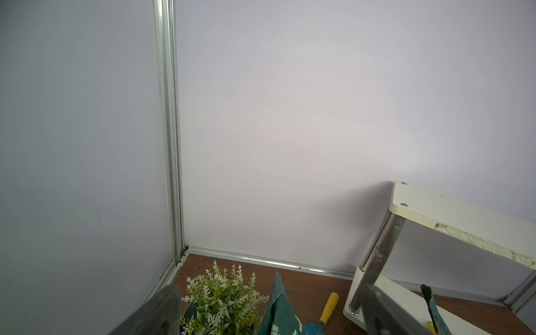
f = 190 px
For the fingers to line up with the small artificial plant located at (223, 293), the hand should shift 7 centimeters left.
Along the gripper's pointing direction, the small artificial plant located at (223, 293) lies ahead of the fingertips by 14 centimeters.
